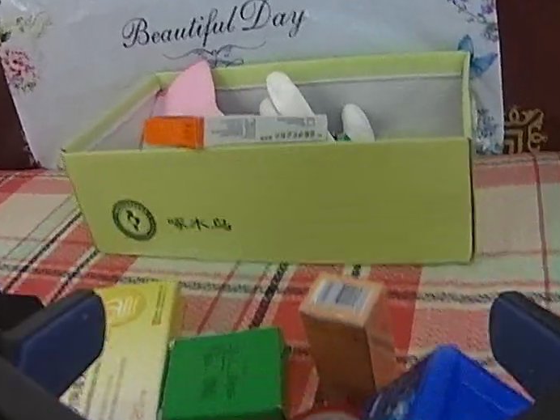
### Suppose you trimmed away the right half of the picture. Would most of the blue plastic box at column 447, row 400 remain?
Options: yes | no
no

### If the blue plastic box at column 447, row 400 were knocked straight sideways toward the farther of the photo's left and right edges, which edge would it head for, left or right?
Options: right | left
left

